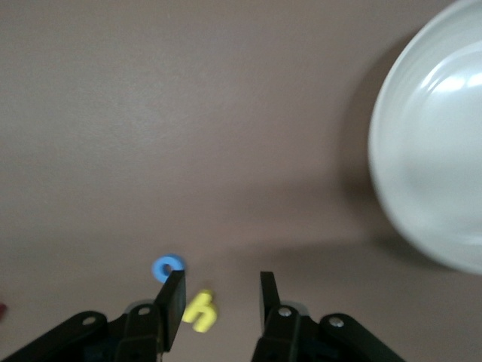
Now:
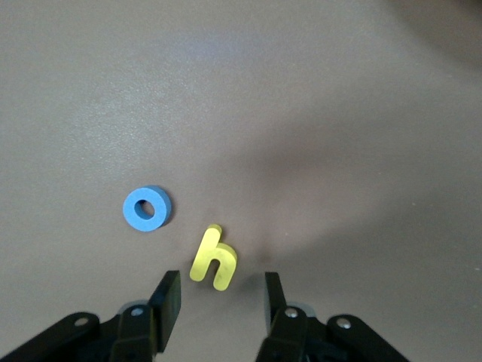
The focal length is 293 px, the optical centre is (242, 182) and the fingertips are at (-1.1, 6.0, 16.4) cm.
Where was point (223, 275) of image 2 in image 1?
[206, 324]
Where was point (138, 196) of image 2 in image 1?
[164, 262]
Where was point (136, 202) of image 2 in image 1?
[162, 265]
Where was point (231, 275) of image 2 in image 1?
[212, 325]
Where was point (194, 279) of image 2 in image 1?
[186, 321]
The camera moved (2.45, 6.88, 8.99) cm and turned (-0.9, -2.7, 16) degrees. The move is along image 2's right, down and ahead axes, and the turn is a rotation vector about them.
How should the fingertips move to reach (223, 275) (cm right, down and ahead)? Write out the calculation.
Match in image 1: (206, 324)
Lens distortion: small
Without the rotation = (206, 324) rotated by (0.9, 2.7, -16) degrees = (259, 321)
Shift in y = 321 - 275 = 46 px
Pixels from centre = 321 - 182 = 139 px
Depth = (focal length · move down - pixels from centre · move ahead) / shift = (293 · 6.88 - 139 · 8.99) / 46 = (2015.84 - 1249.61) / 46 = 766.23 / 46 = 16.7 cm
Right of the camera = (x - centre x) · depth / focal length = (223 - 242) · 16.7 / 293 = -1.1 cm
Down from the camera = (y - centre y) · depth / focal length = (275 - 182) · 16.7 / 293 = 5.3 cm
Offset = (right, down, depth) - fingertips = (-1.1, 5.3, 16.7) - (-1.1, 6.0, 16.4) = (0.0, -0.7, 0.3) cm
If I closed now, would that point be between the fingertips? yes
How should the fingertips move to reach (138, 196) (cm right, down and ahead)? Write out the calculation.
Match in image 1: (164, 262)
Lens distortion: small
Without the rotation = (164, 262) rotated by (0.9, 2.7, -16) degrees = (203, 273)
Shift in y = 273 - 196 = 77 px
Pixels from centre = 273 - 182 = 91 px
Depth = (focal length · move down - pixels from centre · move ahead) / shift = (293 · 6.88 - 91 · 8.99) / 77 = (2015.84 - 818.09) / 77 = 1197.75 / 77 = 15.6 cm
Right of the camera = (x - centre x) · depth / focal length = (138 - 242) · 15.6 / 293 = -5.5 cm
Down from the camera = (y - centre y) · depth / focal length = (196 - 182) · 15.6 / 293 = 0.7 cm
Offset = (right, down, depth) - fingertips = (-5.5, 0.7, 15.6) - (-1.1, 6.0, 16.4) = (-4.4, -5.3, -0.8) cm
If I closed now, would that point be between the fingertips? no
